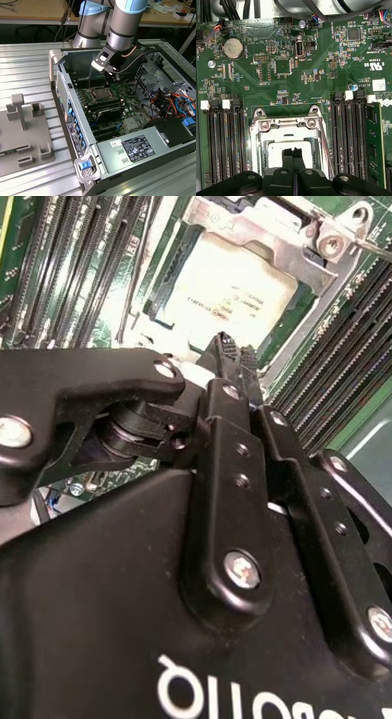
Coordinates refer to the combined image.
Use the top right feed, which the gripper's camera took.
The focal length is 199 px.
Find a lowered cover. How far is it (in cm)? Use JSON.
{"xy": [285, 123], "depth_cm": 19.4}
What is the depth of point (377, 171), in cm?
17.4
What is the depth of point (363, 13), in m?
0.19
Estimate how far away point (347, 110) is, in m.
0.19
